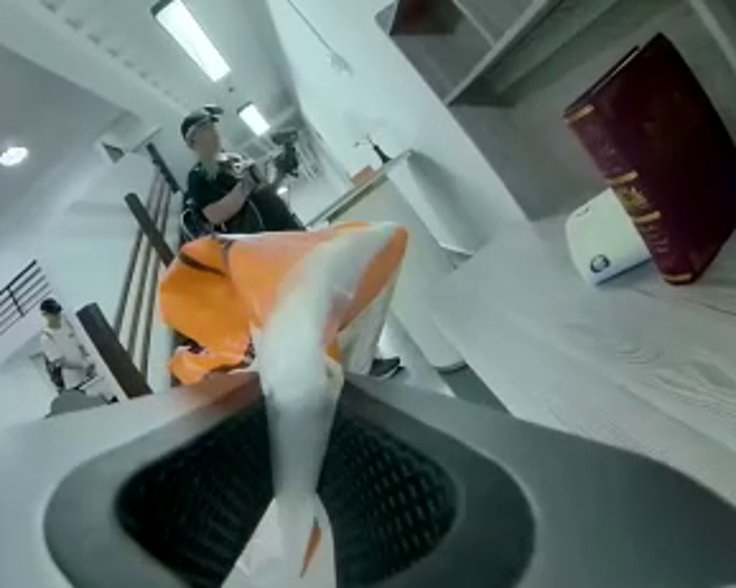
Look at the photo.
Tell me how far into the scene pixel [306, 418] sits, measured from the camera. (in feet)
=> 0.3 feet
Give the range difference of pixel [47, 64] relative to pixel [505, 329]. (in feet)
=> 2.9 feet
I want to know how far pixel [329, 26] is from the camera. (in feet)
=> 4.7 feet
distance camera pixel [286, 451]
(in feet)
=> 0.3 feet
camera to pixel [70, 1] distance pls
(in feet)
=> 4.4 feet
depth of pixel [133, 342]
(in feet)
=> 10.4 feet
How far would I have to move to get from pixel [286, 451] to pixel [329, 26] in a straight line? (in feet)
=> 6.0 feet
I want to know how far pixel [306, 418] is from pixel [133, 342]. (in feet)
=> 12.3 feet
